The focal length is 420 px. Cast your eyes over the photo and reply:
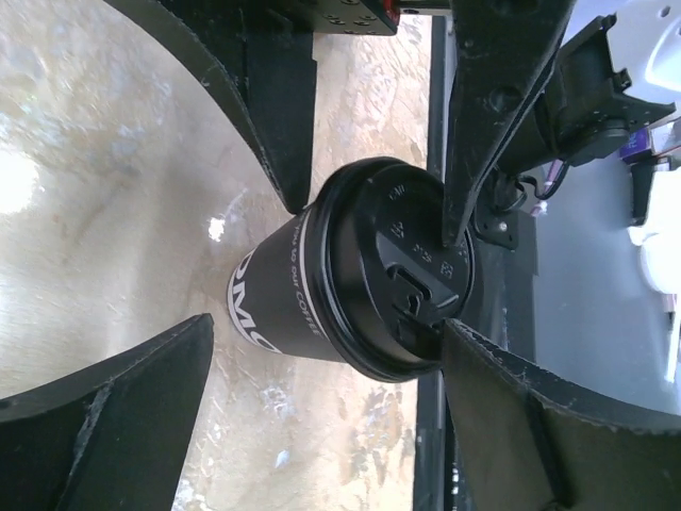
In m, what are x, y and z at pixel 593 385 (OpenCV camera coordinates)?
(0.277, 0.143, 0.463)

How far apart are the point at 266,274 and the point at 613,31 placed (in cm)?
29.8

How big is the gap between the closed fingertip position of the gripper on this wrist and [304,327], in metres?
0.014

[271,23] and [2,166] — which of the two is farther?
[2,166]

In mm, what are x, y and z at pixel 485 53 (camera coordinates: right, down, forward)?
(32, -48, 96)

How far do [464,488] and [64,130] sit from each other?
13.78 inches

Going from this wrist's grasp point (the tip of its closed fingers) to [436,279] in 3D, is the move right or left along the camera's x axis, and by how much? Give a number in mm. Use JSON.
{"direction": "right", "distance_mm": 44}

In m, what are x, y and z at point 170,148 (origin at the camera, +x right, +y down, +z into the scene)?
(-0.099, -0.062, 0.231)

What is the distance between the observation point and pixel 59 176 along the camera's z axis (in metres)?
0.195

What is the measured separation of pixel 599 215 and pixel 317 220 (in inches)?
21.97

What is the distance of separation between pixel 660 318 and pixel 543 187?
38.3 cm

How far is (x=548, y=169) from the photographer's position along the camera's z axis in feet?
1.381

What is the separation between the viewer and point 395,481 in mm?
282

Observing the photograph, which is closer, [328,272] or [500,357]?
[500,357]

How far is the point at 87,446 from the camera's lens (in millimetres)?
75

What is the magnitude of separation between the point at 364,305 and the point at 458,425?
47 mm

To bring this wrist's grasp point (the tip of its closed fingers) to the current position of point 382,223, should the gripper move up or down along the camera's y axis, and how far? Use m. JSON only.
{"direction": "up", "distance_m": 0.037}

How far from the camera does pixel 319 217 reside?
146mm

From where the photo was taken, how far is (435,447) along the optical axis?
0.312 meters

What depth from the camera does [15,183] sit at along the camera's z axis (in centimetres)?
18.4

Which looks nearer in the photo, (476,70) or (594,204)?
(476,70)

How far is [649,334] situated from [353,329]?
0.636 m

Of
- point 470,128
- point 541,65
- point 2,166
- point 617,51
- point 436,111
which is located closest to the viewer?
point 541,65

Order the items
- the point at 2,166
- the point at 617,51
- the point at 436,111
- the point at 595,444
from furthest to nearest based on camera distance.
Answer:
the point at 436,111 → the point at 617,51 → the point at 2,166 → the point at 595,444

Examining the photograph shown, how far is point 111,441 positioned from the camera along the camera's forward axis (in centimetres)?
8.3

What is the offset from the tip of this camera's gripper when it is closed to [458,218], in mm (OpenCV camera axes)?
(49, -39, 6)

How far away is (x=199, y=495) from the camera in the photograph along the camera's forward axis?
0.676 ft
